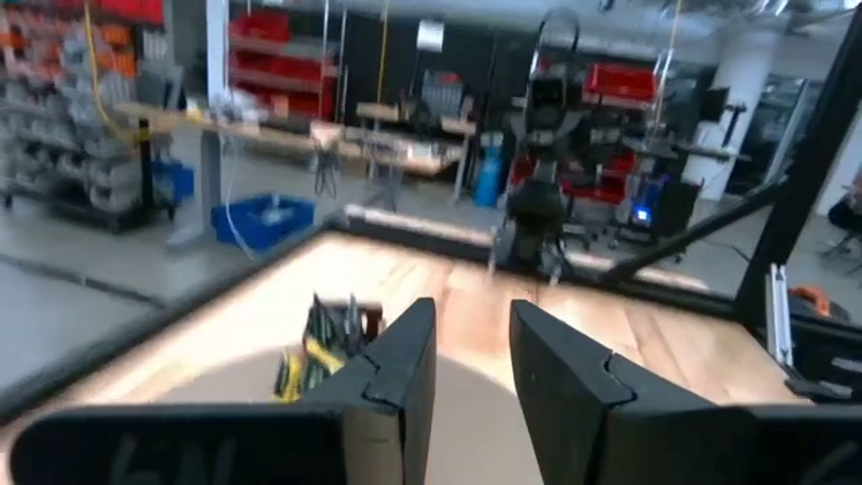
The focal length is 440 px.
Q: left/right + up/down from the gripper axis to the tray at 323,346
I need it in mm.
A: Left 106 millimeters and down 153 millimeters
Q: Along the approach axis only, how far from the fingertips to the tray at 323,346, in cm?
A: 22.5 centimeters
